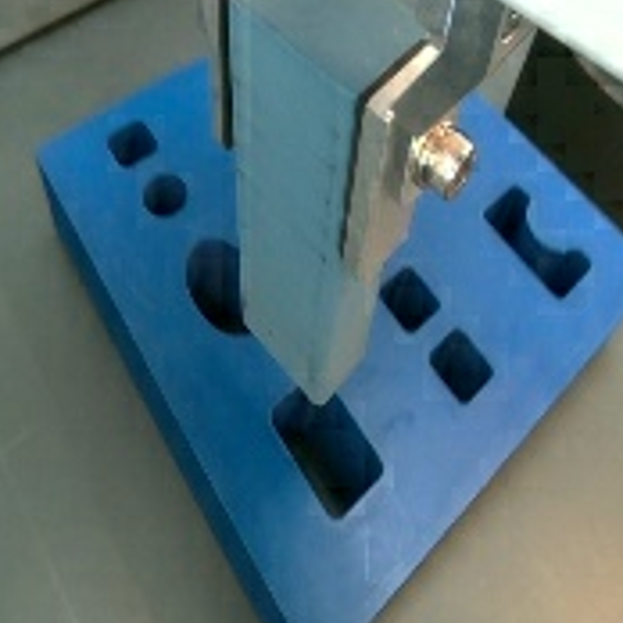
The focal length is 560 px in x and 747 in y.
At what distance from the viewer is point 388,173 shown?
0.386 ft

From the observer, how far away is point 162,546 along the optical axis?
24.8cm

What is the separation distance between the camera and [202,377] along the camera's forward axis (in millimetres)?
232

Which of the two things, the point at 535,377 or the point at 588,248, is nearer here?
the point at 535,377

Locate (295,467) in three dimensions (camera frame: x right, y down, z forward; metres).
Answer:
(-0.007, 0.046, 0.222)

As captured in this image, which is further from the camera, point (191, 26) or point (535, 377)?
point (191, 26)

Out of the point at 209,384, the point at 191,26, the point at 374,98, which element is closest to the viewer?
the point at 374,98

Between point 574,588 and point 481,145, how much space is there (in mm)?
174

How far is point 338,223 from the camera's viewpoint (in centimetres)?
13.4

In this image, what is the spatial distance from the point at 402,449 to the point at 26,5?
340mm

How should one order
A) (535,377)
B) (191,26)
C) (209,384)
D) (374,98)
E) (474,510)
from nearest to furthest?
(374,98)
(209,384)
(535,377)
(474,510)
(191,26)

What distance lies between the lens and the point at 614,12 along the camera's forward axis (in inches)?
2.66

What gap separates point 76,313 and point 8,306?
3.6 centimetres

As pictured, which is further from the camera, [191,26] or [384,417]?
[191,26]

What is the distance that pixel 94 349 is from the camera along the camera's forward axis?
0.931 ft

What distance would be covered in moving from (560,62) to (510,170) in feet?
0.29

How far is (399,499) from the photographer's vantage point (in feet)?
0.73

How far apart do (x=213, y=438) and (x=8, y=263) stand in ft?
0.53

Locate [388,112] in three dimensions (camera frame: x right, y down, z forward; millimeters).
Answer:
(15, -29, 108)

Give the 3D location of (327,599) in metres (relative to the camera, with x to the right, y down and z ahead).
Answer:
(0.005, 0.077, 0.203)

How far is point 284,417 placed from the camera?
0.805 feet

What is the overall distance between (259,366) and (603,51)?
0.18 m

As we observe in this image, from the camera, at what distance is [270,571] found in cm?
20.4
